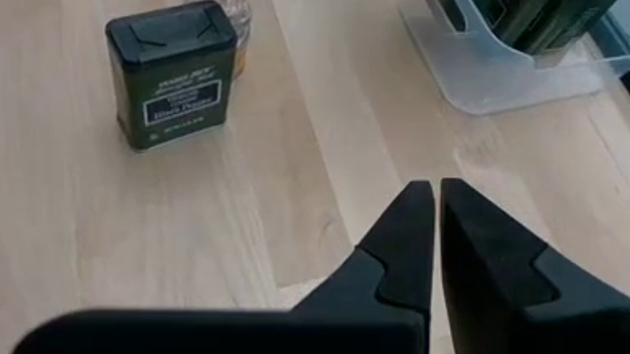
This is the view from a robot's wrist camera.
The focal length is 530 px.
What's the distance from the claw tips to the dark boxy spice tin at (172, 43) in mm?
192 mm
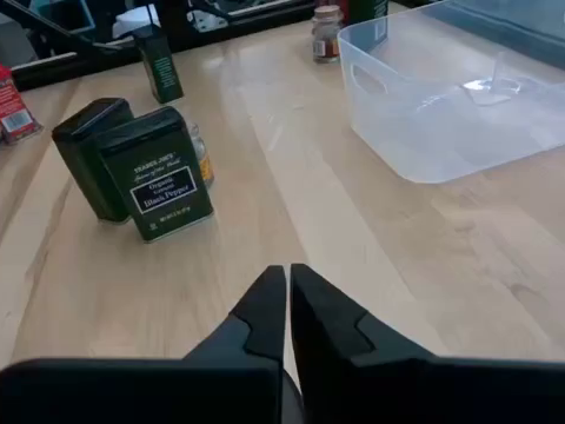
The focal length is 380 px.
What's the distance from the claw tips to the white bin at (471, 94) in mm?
216 mm
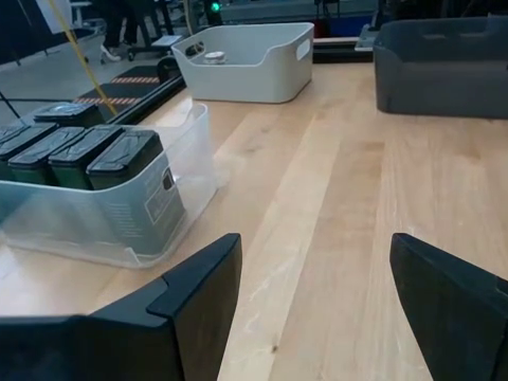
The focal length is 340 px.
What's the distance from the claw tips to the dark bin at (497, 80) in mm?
364 mm
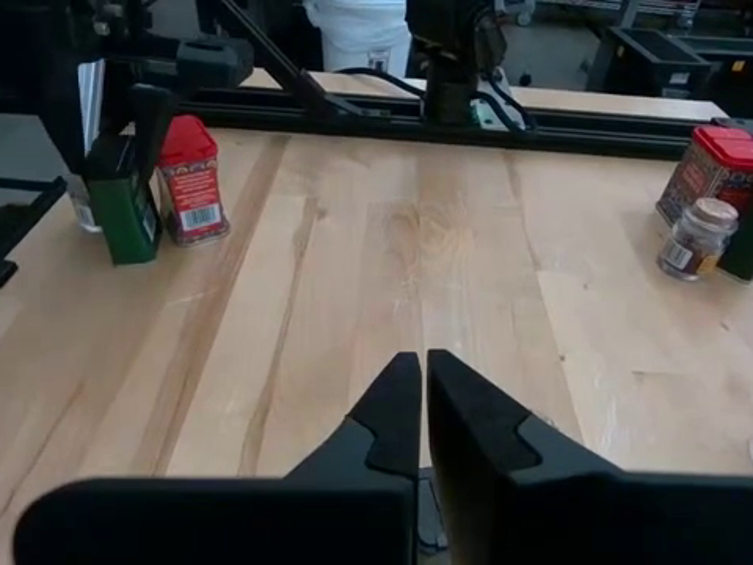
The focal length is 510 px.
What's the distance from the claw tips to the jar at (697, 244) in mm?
383 mm
